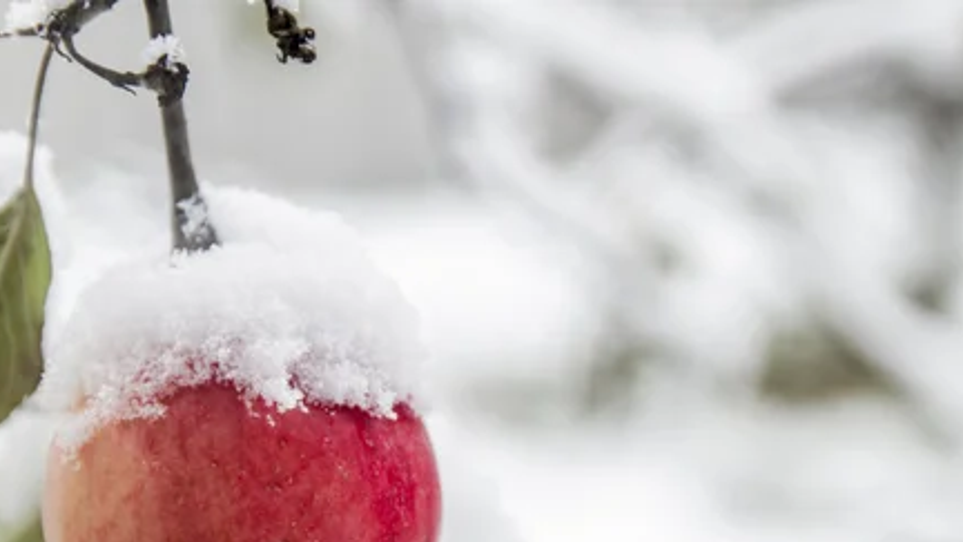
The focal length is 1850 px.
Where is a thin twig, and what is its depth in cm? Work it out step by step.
Pixel: (36, 117)
Edges: (27, 188), (47, 45)
Span in the image = sqrt((47 - 27)**2 + (188 - 45)**2) = 144 px
Actual span ~ 2.6 cm
Distance from the camera = focal length * actual span / span in the image = 1850 * 2.6 / 144 = 33.4 cm
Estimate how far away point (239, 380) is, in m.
0.327
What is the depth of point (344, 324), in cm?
34.1
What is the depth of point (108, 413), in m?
0.330
